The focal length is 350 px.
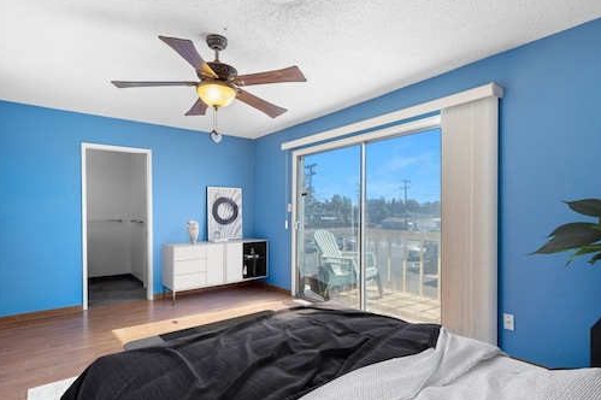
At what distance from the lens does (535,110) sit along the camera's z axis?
2.61 m

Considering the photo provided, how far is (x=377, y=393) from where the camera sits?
107 cm

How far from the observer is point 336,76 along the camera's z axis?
325 centimetres

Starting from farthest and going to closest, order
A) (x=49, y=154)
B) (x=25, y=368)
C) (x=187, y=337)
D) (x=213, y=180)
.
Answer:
(x=213, y=180)
(x=49, y=154)
(x=25, y=368)
(x=187, y=337)

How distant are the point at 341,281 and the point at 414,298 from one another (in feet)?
3.27

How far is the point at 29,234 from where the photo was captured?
4.03m

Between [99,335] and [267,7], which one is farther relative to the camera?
[99,335]

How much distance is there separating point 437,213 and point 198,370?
2.64 m

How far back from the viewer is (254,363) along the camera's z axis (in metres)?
1.40

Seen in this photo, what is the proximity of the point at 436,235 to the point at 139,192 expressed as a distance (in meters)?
4.77

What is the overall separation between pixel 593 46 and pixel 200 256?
178 inches

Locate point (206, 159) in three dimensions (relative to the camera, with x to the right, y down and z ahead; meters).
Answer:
(-1.42, -0.60, 5.39)

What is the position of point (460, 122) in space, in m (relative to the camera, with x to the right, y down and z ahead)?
(1.34, -0.64, 2.97)

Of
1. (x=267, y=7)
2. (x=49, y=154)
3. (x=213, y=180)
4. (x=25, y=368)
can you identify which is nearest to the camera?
(x=267, y=7)

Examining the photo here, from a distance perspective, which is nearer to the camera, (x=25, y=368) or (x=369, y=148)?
(x=25, y=368)

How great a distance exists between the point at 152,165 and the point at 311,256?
8.23 ft

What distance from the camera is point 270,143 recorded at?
18.2 ft

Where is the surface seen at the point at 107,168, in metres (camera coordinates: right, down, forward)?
(-3.43, -0.56, 6.35)

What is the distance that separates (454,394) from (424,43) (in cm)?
240

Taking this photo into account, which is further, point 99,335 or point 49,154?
point 49,154

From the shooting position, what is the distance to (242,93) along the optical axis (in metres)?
2.67

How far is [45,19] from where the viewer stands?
7.62ft

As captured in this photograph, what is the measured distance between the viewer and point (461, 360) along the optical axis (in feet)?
4.67
